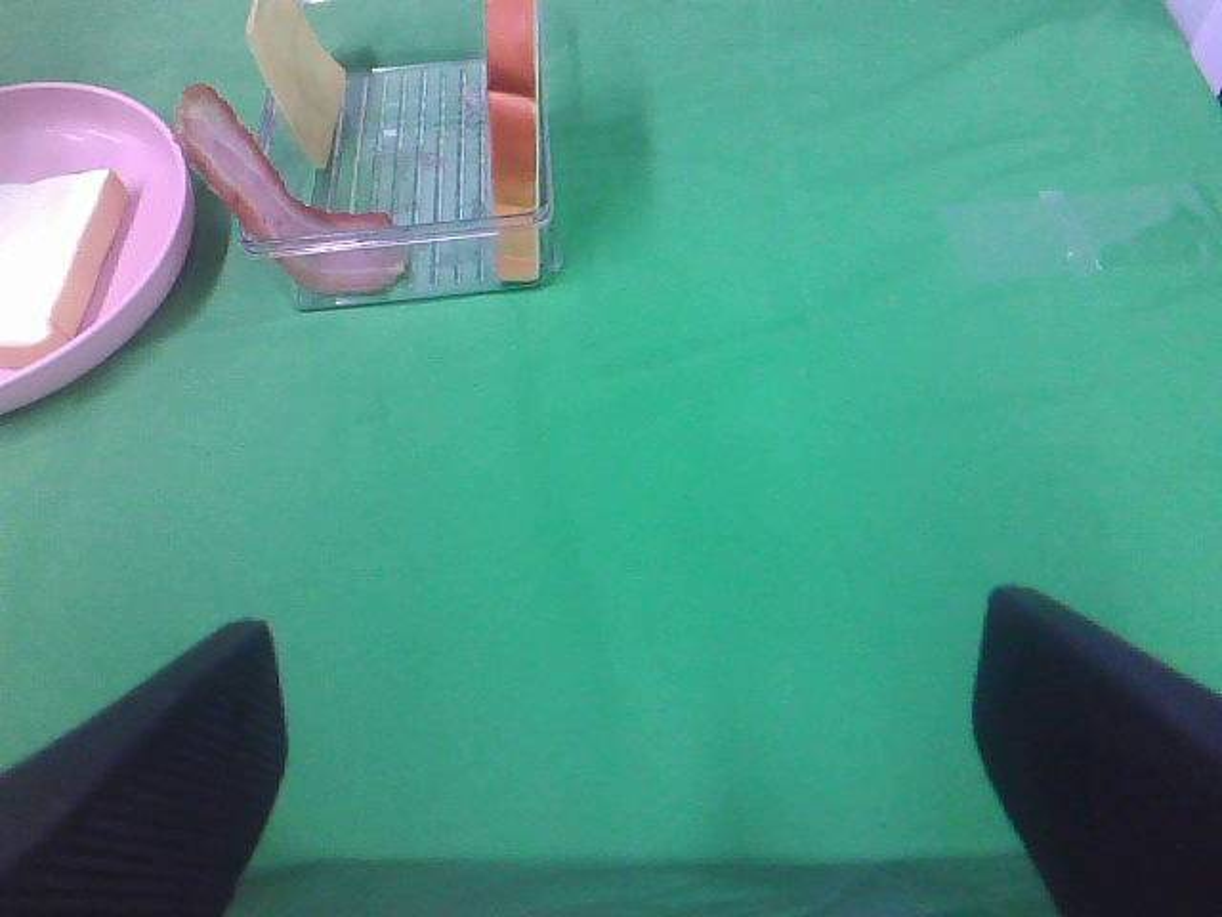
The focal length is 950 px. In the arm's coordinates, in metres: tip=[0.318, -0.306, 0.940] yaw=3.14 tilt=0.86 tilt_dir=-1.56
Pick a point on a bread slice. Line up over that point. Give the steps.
Bread slice: pixel (62, 220)
Going straight down, the gripper lands at: (603, 834)
Offset right in the image ≈ -0.246 m
Offset up in the image ≈ 0.265 m
Image right, in the arm's axes = (cos(yaw), sin(yaw)) = (cos(3.14), sin(3.14)) = (-1.000, 0.002)
Image up, in the arm's axes = (-sin(yaw), cos(yaw)) = (-0.002, -1.000)
Move = offset right × image right + offset up × image up = -0.246 × (-1.000, 0.002) + 0.265 × (-0.002, -1.000) = (0.245, -0.265) m
Target = tip + move = (0.318, -0.306) + (0.245, -0.265) = (0.563, -0.571) m
Distance to move = √(0.245² + (-0.265)²) = 0.361 m
Already lined up (within 0.02 m)? 0.361 ≥ 0.02, so no
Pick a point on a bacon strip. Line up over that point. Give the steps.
Bacon strip: pixel (222, 151)
Going straight down, the gripper lands at: (603, 834)
Offset right in the image ≈ -0.152 m
Offset up in the image ≈ 0.253 m
Image right, in the arm's axes = (cos(yaw), sin(yaw)) = (cos(3.14), sin(3.14)) = (-1.000, 0.002)
Image up, in the arm's axes = (-sin(yaw), cos(yaw)) = (-0.002, -1.000)
Move = offset right × image right + offset up × image up = -0.152 × (-1.000, 0.002) + 0.253 × (-0.002, -1.000) = (0.151, -0.253) m
Target = tip + move = (0.318, -0.306) + (0.151, -0.253) = (0.469, -0.559) m
Distance to move = √(0.151² + (-0.253)²) = 0.295 m
Already lined up (within 0.02 m)? 0.295 ≥ 0.02, so no
